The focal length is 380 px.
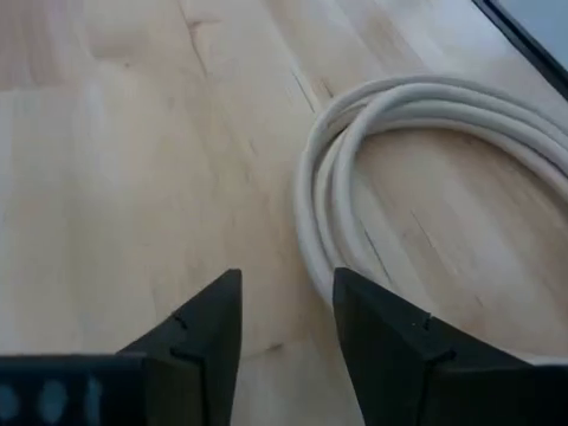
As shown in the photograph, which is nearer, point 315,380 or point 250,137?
point 315,380

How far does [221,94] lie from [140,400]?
0.472ft

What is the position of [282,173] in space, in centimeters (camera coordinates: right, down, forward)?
(-0.1, -1.5, 14.8)

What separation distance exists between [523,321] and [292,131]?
4.29 inches

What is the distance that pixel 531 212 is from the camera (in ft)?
0.54

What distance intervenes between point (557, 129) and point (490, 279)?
7.8 centimetres

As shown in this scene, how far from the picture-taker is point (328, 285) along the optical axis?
0.378ft

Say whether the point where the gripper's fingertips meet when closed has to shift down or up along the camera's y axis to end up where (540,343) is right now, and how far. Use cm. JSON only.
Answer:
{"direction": "down", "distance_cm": 2.4}

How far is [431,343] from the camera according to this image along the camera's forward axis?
6.5 cm

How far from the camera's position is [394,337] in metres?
0.07

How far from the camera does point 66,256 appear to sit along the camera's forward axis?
11.3 cm

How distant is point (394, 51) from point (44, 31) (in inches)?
6.60

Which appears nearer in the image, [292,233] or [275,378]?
[275,378]

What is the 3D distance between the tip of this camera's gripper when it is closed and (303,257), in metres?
0.01

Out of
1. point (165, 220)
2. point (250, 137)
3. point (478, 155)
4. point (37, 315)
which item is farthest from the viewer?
point (478, 155)

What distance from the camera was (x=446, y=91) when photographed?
170 mm

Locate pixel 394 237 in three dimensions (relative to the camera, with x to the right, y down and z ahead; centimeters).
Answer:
(4.0, 0.9, 14.4)

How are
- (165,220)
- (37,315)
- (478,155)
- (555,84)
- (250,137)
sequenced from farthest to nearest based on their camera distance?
(555,84) → (478,155) → (250,137) → (165,220) → (37,315)

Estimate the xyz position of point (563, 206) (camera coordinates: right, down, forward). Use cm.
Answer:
(11.9, -0.3, 17.1)

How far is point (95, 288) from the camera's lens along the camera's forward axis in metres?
0.11

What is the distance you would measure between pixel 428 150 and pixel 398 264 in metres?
0.06

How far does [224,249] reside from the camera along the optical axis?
0.415ft

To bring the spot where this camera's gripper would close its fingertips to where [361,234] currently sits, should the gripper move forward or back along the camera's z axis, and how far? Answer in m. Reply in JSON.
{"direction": "forward", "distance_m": 0.031}

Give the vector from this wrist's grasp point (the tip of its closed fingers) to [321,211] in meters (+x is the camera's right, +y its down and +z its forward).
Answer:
(0.011, -0.021, 0.020)

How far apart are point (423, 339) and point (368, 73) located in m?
0.15

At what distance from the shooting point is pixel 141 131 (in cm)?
14.3

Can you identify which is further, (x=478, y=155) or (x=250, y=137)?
(x=478, y=155)
